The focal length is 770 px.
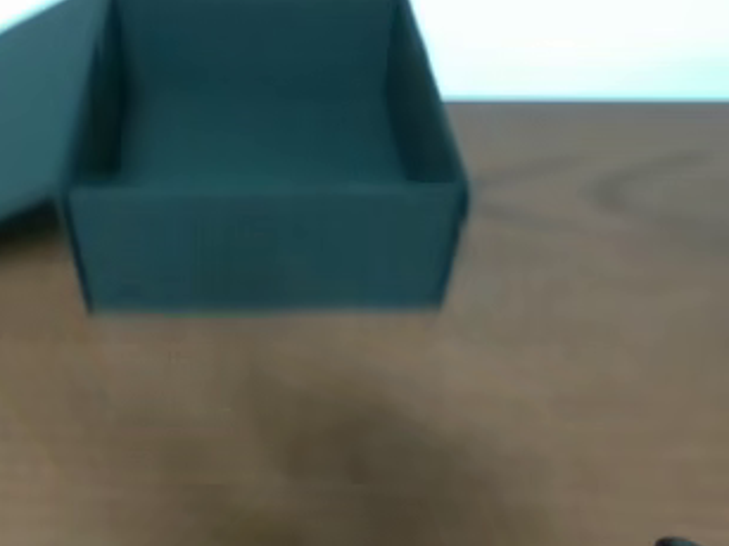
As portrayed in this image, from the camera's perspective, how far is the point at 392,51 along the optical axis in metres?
0.510

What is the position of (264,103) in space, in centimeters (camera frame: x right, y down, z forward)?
(-6.8, -11.3, 51.6)

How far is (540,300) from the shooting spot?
1.374 feet

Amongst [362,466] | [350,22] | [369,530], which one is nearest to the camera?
[369,530]

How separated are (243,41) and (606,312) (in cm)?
28.3

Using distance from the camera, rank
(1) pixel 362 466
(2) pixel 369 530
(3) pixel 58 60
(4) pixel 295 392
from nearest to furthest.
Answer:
(2) pixel 369 530, (1) pixel 362 466, (4) pixel 295 392, (3) pixel 58 60

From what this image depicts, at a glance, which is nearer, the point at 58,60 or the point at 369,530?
the point at 369,530

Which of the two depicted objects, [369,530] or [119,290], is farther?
[119,290]

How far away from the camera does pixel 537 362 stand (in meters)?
0.388

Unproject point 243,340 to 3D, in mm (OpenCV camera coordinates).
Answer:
(-60, 33, 372)

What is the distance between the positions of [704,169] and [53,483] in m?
0.434

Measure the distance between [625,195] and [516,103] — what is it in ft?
0.356

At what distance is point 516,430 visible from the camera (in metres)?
0.358

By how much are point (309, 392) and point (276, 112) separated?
8.91 inches

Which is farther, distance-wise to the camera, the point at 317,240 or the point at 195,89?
the point at 195,89

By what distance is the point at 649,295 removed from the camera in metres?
0.432

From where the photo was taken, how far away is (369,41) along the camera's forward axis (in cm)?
51.9

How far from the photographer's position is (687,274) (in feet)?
1.466

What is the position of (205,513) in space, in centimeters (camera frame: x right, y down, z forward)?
(-6.6, 9.9, 30.7)

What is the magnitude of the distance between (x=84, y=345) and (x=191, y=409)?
0.213ft

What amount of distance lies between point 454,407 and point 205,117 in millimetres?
258

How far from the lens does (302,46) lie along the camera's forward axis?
0.515 m

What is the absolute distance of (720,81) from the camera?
59.8cm
